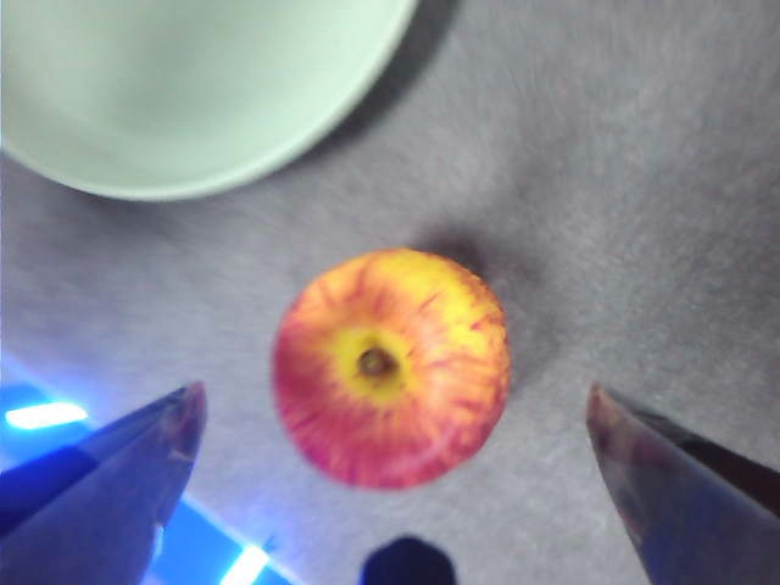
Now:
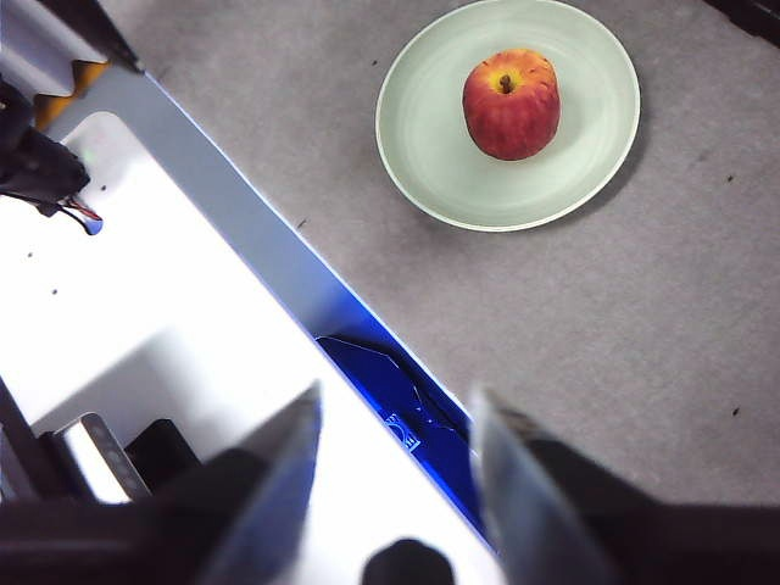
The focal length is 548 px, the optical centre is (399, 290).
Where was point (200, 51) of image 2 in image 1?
out of view
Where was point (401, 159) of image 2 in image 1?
[20, 69]
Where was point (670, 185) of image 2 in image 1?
[528, 21]
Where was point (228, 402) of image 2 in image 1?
out of view
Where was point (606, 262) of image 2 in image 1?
[431, 205]
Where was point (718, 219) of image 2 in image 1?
[626, 75]
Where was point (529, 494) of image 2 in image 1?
on the gripper
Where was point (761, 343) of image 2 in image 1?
[733, 310]
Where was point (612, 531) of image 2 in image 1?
on the gripper
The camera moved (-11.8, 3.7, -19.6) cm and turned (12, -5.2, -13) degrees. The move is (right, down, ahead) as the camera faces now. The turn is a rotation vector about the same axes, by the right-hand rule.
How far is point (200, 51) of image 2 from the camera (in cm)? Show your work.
Same point in image 1: out of view, so can't triangulate
Depth by eye ~ 52.8 cm
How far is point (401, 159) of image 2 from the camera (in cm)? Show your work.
Same point in image 1: (20, 69)
Lens distortion: small
Without the rotation = (20, 69) rotated by (-12, 5.2, 13) degrees = (151, 137)
Parallax in x = 151 - 401 = -250 px
Pixels from centre = 151 - 399 = -248 px
Depth = (focal length * move right - pixels from centre * move ahead) / parallax = (548 * (-11.8) - (-248) * (-19.6)) / (-250) = (-6466.4 - 4860.8) / (-250) = -11327.2 / (-250) = 45.3 cm
